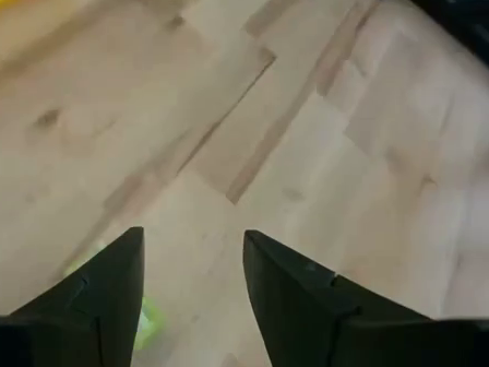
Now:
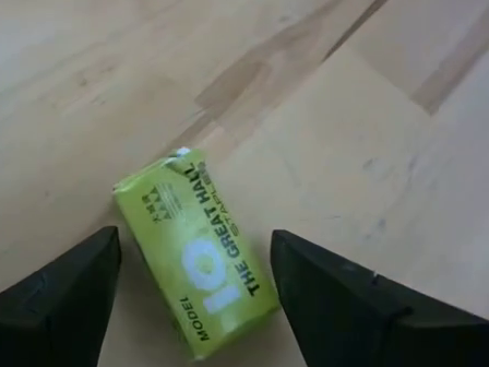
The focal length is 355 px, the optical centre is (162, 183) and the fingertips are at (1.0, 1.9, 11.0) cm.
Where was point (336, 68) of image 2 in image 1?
[183, 181]
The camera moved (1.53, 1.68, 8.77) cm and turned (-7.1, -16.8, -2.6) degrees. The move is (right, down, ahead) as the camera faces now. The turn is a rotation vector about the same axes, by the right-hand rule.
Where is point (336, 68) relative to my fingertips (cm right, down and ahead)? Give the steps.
Match in image 1: (183, 181)
Lens distortion: small
With the camera's turn undone = (183, 181) rotated by (7.1, 16.8, 2.6) degrees = (294, 138)
Shift in y = 138 - 68 = 70 px
Pixels from centre = 138 - 183 = -45 px
Depth = (focal length * move down - pixels from centre * move ahead) / shift = (355 * 1.68 - (-45) * 8.77) / 70 = (596.4 - (-394.65)) / 70 = 991.05 / 70 = 14.2 cm
Right of the camera = (x - centre x) * depth / focal length = (336 - 162) * 14.2 / 355 = 7.0 cm
Down from the camera = (y - centre y) * depth / focal length = (68 - 183) * 14.2 / 355 = -4.6 cm
From the fingertips = (right, down, depth) - fingertips = (7.0, -4.6, 14.2) - (1.0, 1.9, 11.0) = (6.0, -6.5, 3.2) cm
If I closed now, would that point be between the fingertips? no
